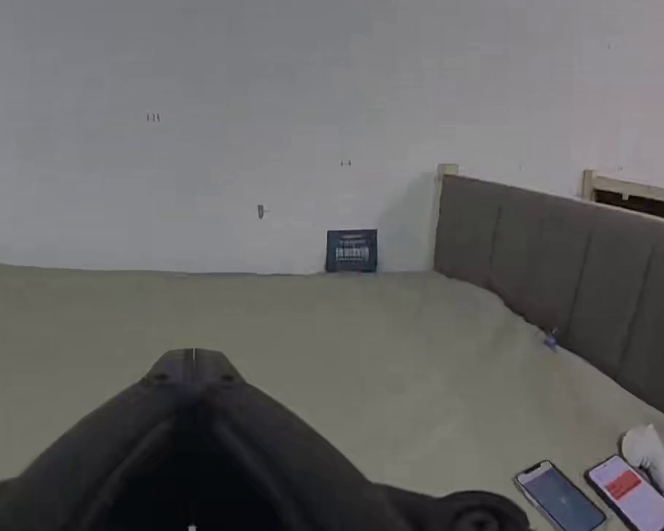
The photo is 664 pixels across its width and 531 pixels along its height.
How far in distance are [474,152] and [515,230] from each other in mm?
550

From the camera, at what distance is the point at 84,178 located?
3.542 feet

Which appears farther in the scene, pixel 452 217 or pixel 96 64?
pixel 452 217

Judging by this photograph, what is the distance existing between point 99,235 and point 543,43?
181.6 centimetres

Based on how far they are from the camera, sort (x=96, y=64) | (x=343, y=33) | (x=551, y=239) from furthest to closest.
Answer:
1. (x=343, y=33)
2. (x=96, y=64)
3. (x=551, y=239)

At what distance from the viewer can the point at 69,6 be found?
901 mm

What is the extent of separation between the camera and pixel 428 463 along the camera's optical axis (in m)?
0.549

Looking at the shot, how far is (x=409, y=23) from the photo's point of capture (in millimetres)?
1247

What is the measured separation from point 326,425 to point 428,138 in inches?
41.68

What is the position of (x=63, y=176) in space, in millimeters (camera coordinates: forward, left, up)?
(1057, 809, 252)

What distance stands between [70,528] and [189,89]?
4.100ft

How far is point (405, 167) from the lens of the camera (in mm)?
1378

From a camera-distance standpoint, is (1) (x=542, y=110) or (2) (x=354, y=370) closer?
(2) (x=354, y=370)

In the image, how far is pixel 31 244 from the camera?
1.084 m

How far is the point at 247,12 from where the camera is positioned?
3.544 feet

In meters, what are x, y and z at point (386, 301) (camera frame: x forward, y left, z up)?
(1.096, -0.144, -0.094)

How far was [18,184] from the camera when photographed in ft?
3.342

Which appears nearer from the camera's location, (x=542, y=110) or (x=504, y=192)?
(x=504, y=192)

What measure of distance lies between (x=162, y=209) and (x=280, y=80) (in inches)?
21.23

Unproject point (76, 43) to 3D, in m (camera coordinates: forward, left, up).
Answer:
(0.947, 0.742, 0.657)

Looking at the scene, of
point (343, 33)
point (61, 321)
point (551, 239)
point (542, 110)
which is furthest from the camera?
point (542, 110)

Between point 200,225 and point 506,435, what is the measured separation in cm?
100.3

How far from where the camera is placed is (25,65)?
913 mm
